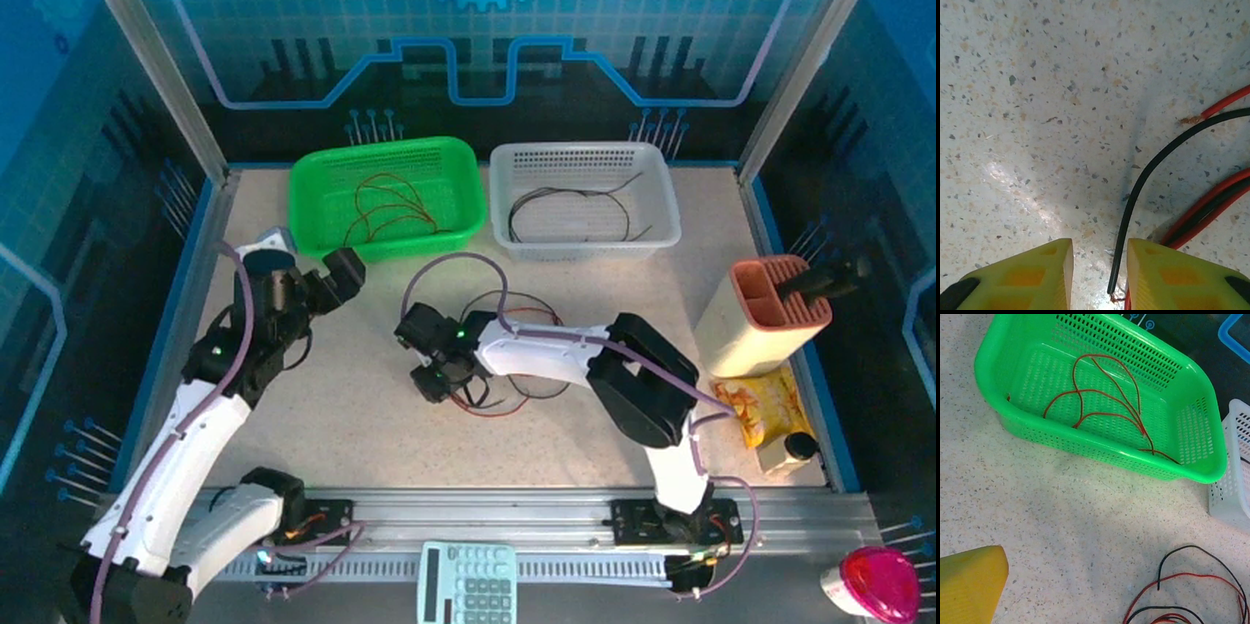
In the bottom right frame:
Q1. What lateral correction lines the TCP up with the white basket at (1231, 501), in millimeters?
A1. Measured sideways from the fingers, the position of the white basket at (1231, 501) is 164 millimeters to the right.

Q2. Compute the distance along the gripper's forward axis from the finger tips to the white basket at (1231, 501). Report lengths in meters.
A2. Measured along the approach axis, the fingertips are short of the white basket at (1231, 501) by 0.279 meters.

